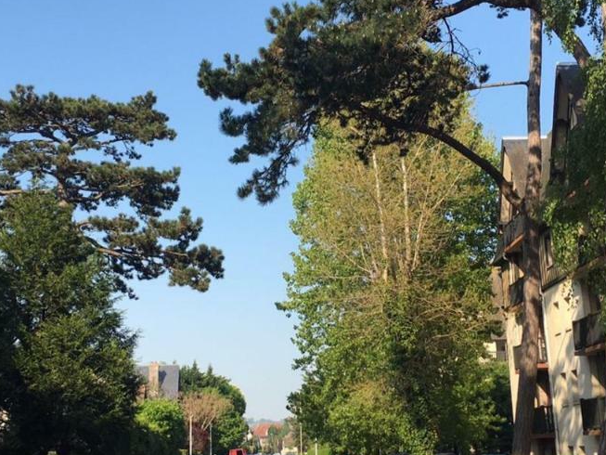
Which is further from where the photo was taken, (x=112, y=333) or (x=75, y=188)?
(x=75, y=188)

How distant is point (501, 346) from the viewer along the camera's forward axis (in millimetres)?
51344

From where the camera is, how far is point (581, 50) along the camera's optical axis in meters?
15.7

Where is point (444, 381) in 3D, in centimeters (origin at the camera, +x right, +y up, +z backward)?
(483, -522, -3028)

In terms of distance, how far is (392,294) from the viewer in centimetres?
3022

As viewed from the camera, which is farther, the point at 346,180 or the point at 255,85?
the point at 346,180

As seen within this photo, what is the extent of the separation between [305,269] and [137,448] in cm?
1301

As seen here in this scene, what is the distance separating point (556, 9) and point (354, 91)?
7.28m

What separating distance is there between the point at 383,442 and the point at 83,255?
16.8 m

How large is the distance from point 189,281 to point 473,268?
1392 centimetres

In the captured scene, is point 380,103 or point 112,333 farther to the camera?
point 112,333

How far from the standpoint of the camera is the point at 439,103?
69.7 ft

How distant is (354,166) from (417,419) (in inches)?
374

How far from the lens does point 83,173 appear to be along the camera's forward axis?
37.0 metres

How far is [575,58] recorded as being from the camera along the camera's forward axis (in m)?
15.7

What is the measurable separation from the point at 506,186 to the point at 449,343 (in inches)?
336

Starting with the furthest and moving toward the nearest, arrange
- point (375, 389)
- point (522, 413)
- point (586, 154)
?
point (375, 389) → point (522, 413) → point (586, 154)

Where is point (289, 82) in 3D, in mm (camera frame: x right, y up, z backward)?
(-309, 3232, -19685)

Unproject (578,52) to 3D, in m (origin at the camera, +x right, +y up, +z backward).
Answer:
(4.88, 3.10, -15.67)

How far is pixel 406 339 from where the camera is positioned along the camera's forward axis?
2954 cm

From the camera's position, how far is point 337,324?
34350 mm

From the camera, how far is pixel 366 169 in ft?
109

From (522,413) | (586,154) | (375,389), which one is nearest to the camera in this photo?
(586,154)
